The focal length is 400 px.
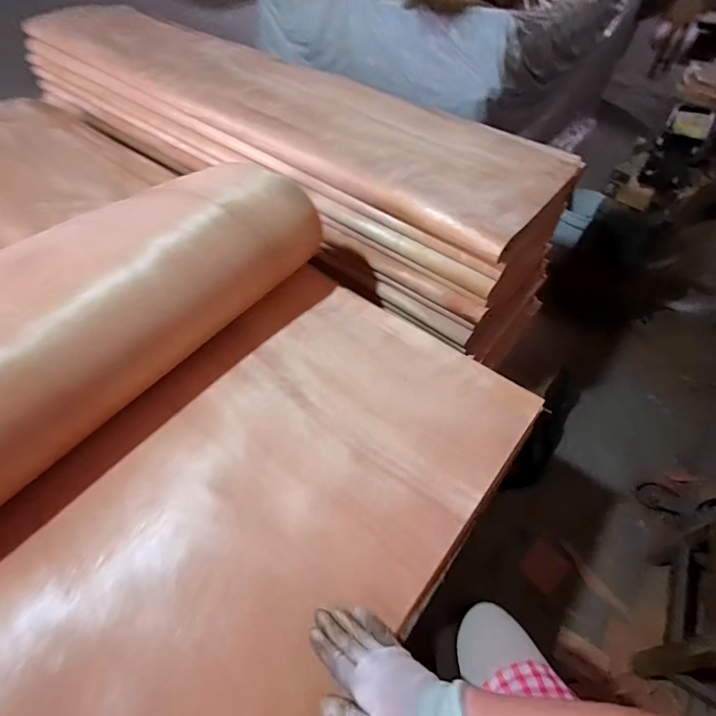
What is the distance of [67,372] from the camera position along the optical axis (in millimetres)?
533

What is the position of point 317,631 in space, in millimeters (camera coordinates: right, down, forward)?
(-46, 312, 463)

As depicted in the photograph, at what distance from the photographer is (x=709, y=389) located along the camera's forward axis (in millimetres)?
1371

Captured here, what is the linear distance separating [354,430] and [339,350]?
6.76 inches

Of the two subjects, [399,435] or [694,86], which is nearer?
[399,435]

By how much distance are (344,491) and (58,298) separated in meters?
0.50

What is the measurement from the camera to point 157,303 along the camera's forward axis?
602 mm

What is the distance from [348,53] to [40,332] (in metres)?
1.89

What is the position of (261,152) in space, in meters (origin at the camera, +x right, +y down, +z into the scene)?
(-0.249, -0.533, 1.031)

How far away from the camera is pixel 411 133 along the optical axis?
3.304ft

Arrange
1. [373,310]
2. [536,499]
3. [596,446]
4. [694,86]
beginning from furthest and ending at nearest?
[694,86], [596,446], [536,499], [373,310]

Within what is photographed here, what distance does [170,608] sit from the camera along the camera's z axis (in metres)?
0.48

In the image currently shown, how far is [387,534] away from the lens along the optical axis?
55.4 centimetres

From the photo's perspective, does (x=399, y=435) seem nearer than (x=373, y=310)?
Yes

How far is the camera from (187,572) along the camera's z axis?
19.84 inches

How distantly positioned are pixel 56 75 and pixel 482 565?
2.06m

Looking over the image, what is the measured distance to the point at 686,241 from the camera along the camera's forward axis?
1.58 m

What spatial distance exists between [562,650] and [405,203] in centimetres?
107.3

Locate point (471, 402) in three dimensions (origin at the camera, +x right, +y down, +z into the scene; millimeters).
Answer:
(197, 77, 695)

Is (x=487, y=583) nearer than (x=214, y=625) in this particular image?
No

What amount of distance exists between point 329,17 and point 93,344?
1.90 m

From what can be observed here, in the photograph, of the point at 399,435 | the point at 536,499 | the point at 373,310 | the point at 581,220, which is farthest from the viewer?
the point at 581,220

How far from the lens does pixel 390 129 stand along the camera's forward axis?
39.72 inches
